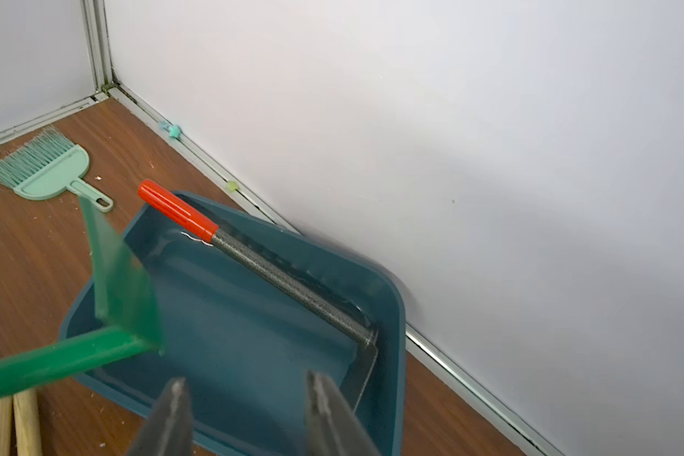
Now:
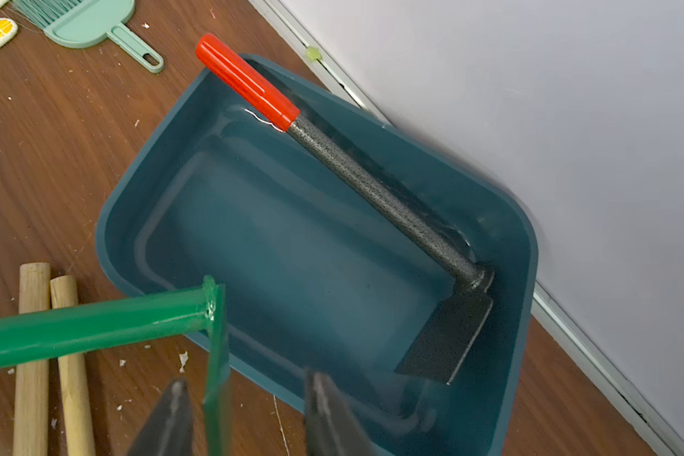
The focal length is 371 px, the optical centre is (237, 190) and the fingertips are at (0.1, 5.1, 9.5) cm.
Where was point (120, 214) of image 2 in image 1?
[77, 329]
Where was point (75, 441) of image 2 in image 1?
out of view
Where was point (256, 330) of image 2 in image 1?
[199, 413]
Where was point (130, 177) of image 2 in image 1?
[84, 295]
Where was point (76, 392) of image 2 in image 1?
out of view
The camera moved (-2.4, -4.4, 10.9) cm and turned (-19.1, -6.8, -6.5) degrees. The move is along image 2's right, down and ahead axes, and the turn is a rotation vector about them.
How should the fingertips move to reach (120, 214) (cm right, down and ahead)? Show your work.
In image 1: (77, 329)
Lens distortion: small, but non-square pixels can throw off triangulation
Estimated depth ~ 32.1 cm
Right of the camera = (x - centre x) * depth / focal length = (120 - 237) * 32.1 / 371 = -10.1 cm
Down from the camera = (y - centre y) * depth / focal length = (214 - 190) * 32.1 / 371 = 2.1 cm
Offset = (right, down, depth) - fingertips = (-10.1, 2.1, 32.1) - (0.1, 5.1, 9.5) = (-10.2, -3.0, 22.6) cm
Between the fingers? no
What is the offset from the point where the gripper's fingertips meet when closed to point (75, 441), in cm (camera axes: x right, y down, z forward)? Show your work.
In image 1: out of view, so can't triangulate
Estimated depth ~ 28.8 cm
Right of the camera ~ -12.7 cm
Down from the camera ~ 18.3 cm
Offset = (right, down, depth) - fingertips = (-12.7, 18.3, 28.8) - (0.1, 5.1, 9.5) = (-12.8, 13.2, 19.3) cm
Between the fingers? no
